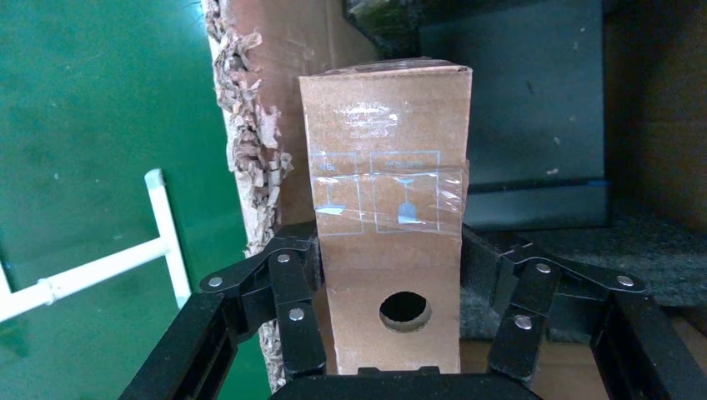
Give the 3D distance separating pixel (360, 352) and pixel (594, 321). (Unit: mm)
About 90 millimetres.
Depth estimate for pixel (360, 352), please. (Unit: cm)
Pixel (360, 352) sits about 15.8 centimetres away.
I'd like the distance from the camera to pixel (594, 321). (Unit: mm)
Its depth is about 109 millimetres.
